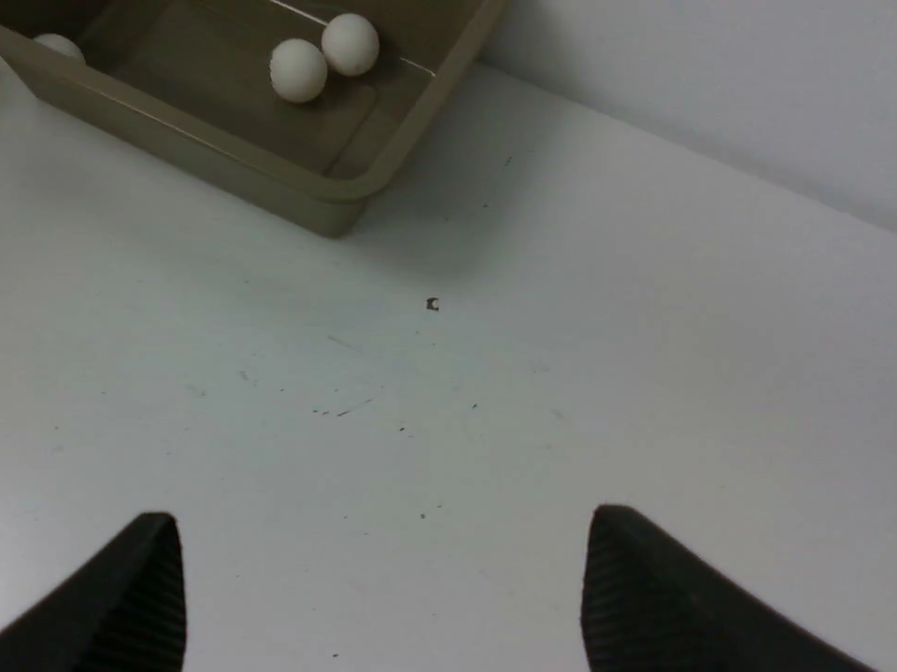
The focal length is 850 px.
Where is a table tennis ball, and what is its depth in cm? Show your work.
Pixel: (296, 59)
Opposite edges: (270, 70), (326, 70)
Apparent span = 326 − 270 = 56 px
True span ≈ 3.8 cm
Depth = focal length × true span / apparent span = 850 × 3.8 / 56 = 57.7 cm
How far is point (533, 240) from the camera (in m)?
0.558
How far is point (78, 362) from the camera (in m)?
0.499
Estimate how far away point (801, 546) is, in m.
0.472
